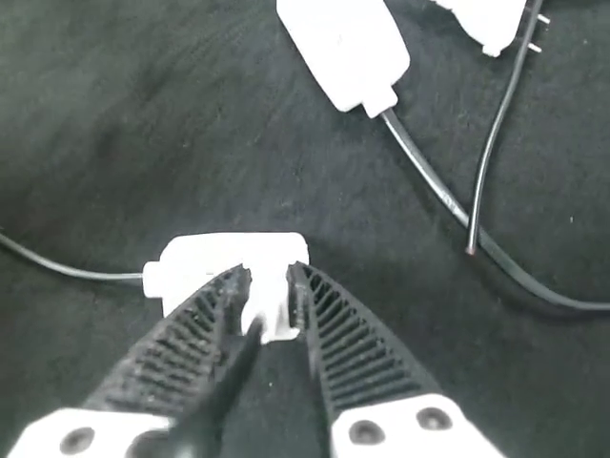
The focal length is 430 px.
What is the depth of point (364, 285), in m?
0.163
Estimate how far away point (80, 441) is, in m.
0.073
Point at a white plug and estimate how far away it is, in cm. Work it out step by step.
Position in the image: (348, 40)
Opposite edges: (310, 68), (393, 19)
Apparent size = √((393 − 310)² + (68 − 19)²) = 96 px
Real size ≈ 3.3 cm
Depth = focal length × real size ÷ apparent size = 430 × 3.3 ÷ 96 = 14.8 cm
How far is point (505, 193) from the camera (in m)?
0.165
